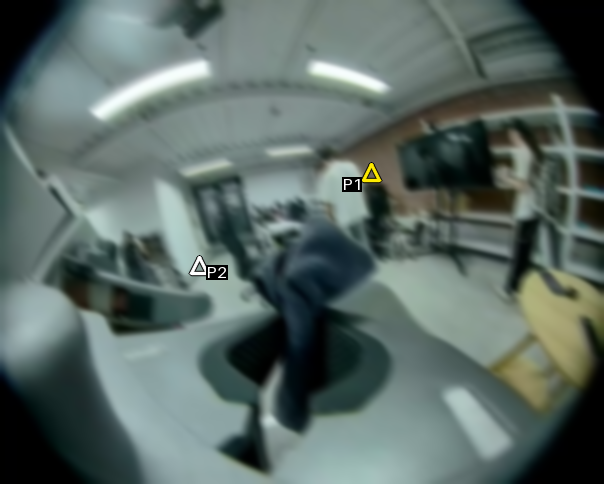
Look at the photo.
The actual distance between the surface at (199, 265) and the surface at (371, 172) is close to 5.15 m.
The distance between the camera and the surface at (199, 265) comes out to 3.40 m.
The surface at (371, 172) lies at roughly 3.19 m from the camera.
